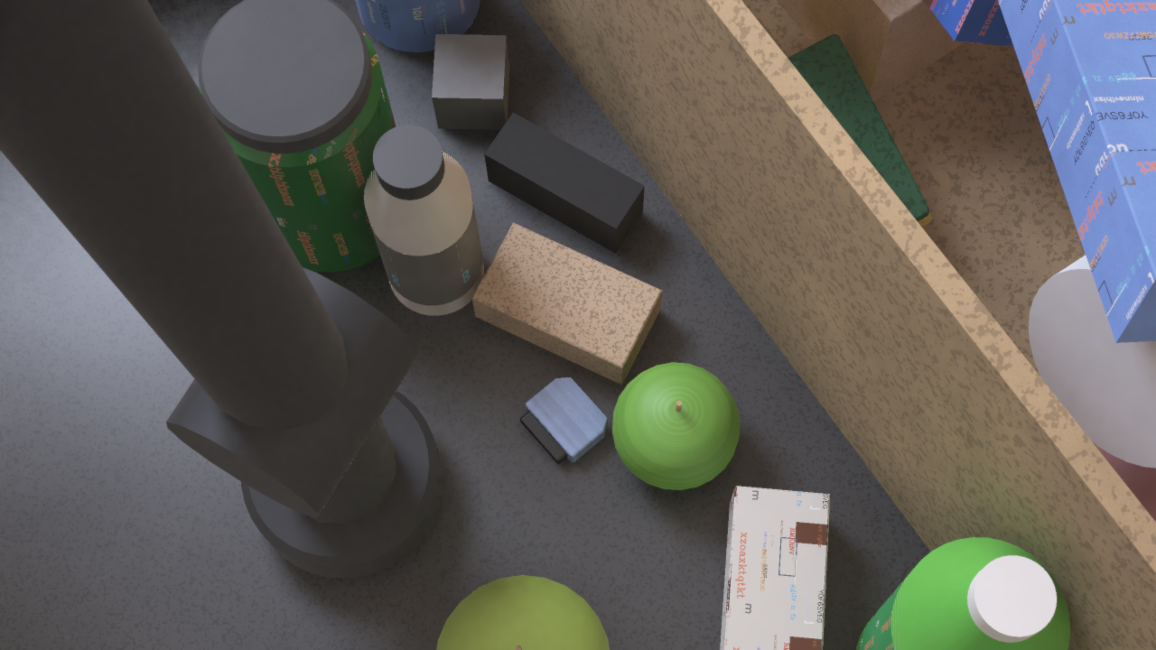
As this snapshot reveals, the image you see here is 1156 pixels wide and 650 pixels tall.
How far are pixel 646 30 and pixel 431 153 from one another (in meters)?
0.110

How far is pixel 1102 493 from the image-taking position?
24.32 inches

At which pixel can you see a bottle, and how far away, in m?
[973, 603], 0.646 m

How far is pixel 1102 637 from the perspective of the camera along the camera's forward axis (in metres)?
0.692

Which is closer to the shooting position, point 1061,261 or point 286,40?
point 286,40

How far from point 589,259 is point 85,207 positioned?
401 mm

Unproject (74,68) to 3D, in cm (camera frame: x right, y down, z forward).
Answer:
(-12.0, -6.1, 41.9)

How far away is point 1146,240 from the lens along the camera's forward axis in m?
0.615

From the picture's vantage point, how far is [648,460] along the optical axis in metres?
0.805

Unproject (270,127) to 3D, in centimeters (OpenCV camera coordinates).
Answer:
(-13.0, -8.4, 74.3)

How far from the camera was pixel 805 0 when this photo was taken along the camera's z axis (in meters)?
0.896

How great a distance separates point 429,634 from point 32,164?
420 mm

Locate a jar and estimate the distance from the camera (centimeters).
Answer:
(302,119), 74.4 centimeters

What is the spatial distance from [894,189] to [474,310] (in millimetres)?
213

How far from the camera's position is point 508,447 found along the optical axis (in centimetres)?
85.4

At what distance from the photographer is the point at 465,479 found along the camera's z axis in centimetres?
84.9

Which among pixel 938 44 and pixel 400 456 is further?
pixel 938 44

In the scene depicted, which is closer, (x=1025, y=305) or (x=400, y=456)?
(x=400, y=456)

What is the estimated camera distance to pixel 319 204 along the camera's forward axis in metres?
0.799
